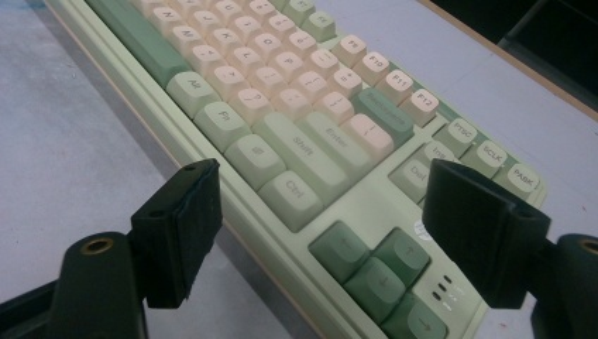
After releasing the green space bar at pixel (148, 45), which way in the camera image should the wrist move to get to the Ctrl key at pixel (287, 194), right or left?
right
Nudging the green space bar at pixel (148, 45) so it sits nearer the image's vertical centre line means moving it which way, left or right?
right
